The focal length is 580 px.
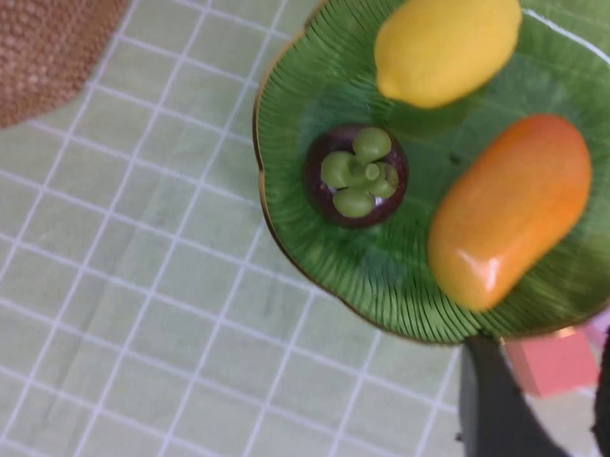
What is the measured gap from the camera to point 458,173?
1.206 feet

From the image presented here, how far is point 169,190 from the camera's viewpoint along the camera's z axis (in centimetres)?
38.7

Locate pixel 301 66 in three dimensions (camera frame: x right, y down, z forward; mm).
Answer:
(-2, -101, 362)

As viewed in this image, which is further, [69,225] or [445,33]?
[69,225]

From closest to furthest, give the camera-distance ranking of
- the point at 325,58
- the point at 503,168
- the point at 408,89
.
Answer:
the point at 503,168, the point at 408,89, the point at 325,58

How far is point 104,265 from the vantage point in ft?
1.25

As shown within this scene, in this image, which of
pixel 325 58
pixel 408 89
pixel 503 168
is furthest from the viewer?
pixel 325 58

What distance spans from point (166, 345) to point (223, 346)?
0.119ft

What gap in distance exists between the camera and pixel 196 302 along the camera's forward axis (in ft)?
1.22

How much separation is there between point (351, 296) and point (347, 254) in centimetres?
3.3

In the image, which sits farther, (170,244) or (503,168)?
(170,244)

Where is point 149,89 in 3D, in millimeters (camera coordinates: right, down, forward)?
(-106, -95, 401)

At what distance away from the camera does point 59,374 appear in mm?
371

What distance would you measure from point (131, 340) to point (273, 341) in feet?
0.30

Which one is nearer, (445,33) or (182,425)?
(445,33)

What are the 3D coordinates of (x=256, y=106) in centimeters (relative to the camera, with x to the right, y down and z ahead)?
(-2.9, -7.3, 34.6)

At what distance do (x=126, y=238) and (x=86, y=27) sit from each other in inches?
5.42

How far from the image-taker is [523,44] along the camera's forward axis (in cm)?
36.8

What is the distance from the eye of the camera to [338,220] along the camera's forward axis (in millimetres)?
332

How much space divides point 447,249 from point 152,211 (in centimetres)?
20.0

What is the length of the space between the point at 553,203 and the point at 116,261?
26.8 cm

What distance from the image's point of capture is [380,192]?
12.79 inches

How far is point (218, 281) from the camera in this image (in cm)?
37.3
